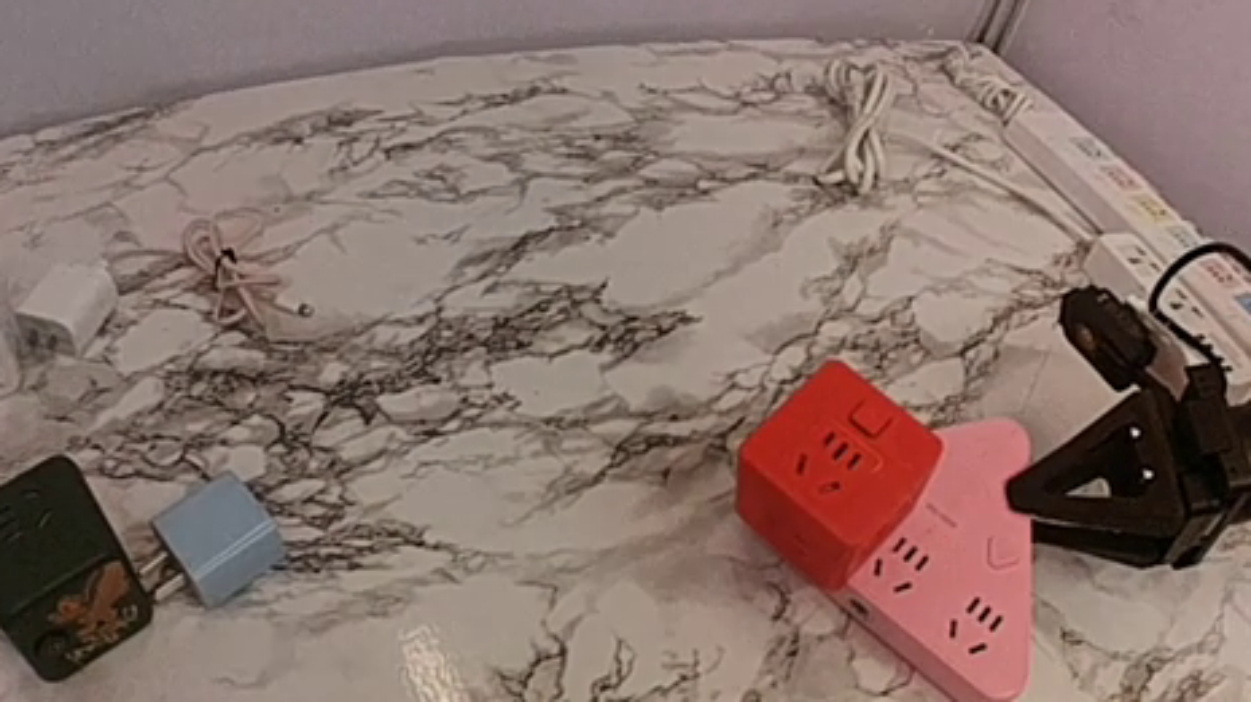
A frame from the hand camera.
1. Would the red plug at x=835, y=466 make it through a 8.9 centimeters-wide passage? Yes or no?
yes
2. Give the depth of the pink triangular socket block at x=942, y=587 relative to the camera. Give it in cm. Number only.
37.6
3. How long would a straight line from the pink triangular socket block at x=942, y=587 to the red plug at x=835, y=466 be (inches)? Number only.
3.3
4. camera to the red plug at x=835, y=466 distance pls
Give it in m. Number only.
0.338
